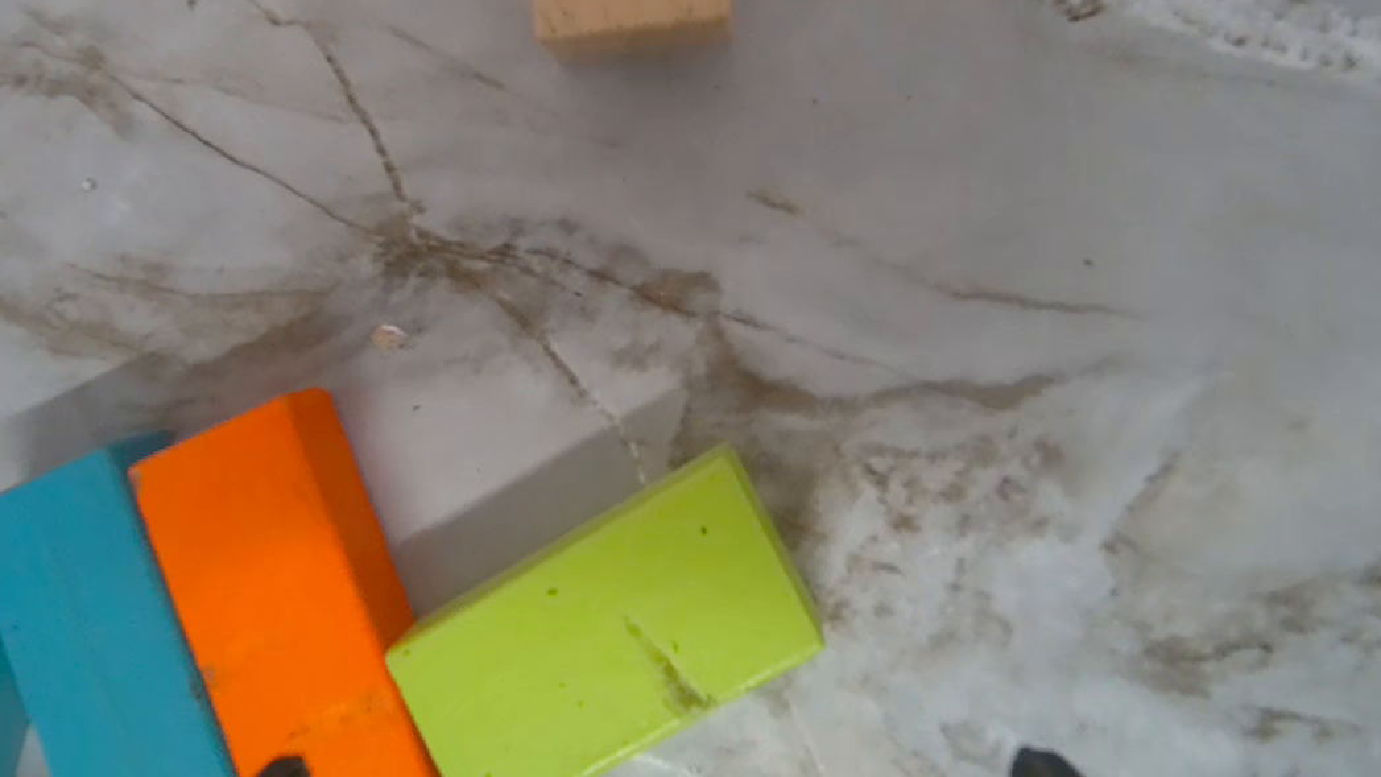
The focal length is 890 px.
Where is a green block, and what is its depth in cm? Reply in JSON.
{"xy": [654, 618], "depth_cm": 13.0}
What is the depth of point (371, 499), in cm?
14.9
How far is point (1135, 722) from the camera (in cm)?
13.7
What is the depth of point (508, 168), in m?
0.146
